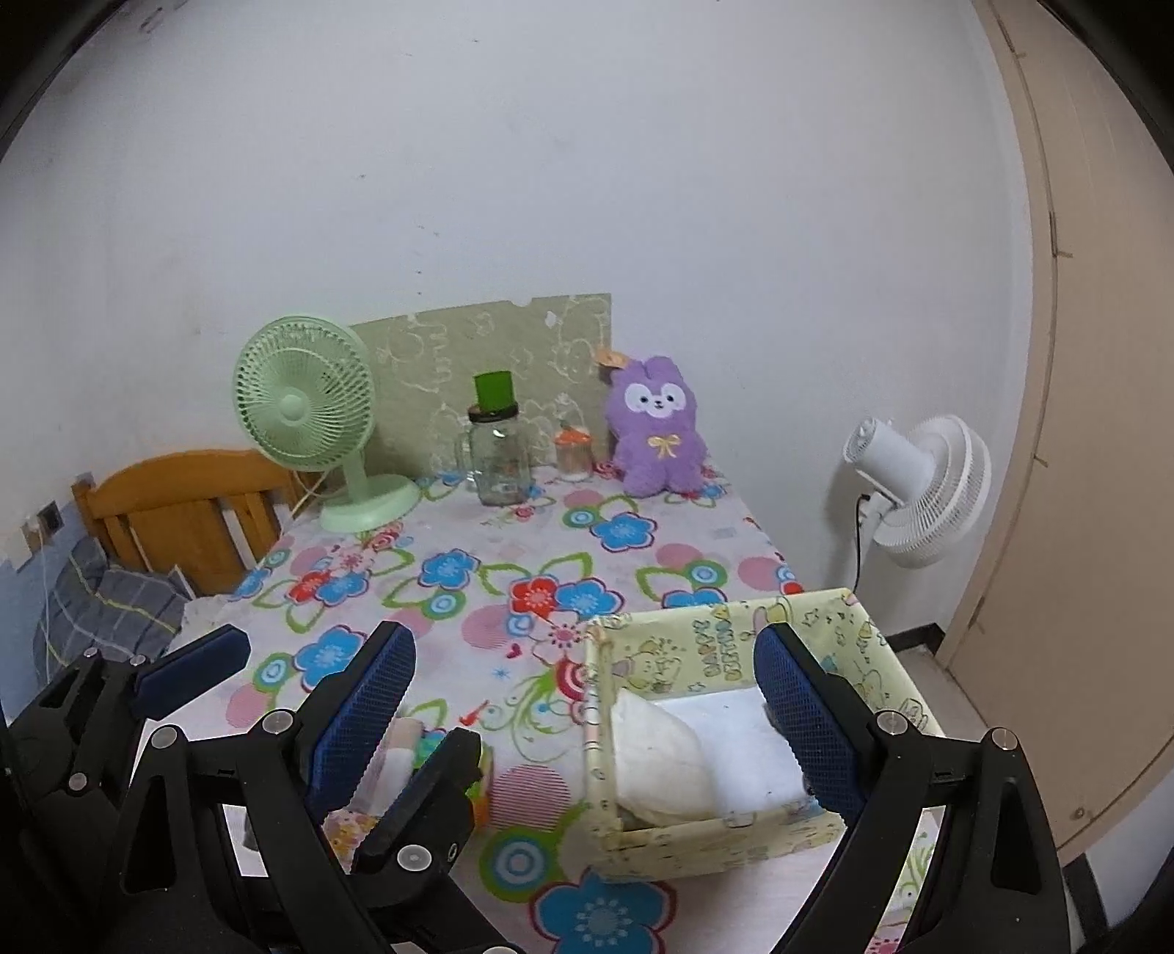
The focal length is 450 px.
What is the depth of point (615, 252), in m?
0.62
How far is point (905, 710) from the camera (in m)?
0.20
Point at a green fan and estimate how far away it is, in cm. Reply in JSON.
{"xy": [303, 385], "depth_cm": 46.0}
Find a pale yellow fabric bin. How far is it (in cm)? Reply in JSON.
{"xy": [662, 654], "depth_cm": 29.4}
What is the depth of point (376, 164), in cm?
51.6
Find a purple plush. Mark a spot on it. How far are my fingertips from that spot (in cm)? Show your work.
Where the fingertips would meet: at (586, 627), depth ~ 12.9 cm
Purple plush: at (650, 402), depth ~ 63.8 cm
Ahead = object depth - fingertip depth = 63.8 - 12.9 = 50.9 cm
Right of the fingertips ~ 9.6 cm
Down from the fingertips ~ -18.2 cm
Straight-line distance = sqrt(ahead**2 + right**2 + down**2) = sqrt(50.9**2 + 9.6**2 + (-18.2)**2) = 54.9 cm
